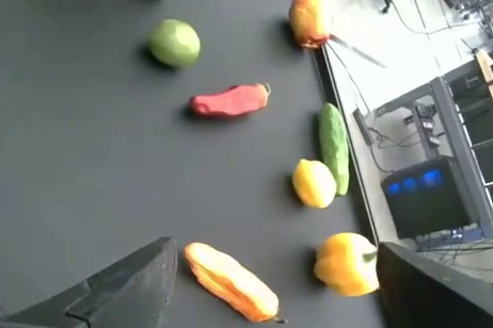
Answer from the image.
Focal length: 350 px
Q: What's the lateral misalignment of the lime near column 174, row 38 relative to the jaws? Reply in plain English.
A: Probably 9.1 centimeters to the left.
Q: From the gripper's perspective, how far above or below its aim is the lime near column 174, row 38? Reply in plain English.
A: Jog 8.2 centimeters up.
Q: After going 60 centimeters forward, am I still short of the lime near column 174, row 38? Write 1 for yes and 0 for no.
A: 0
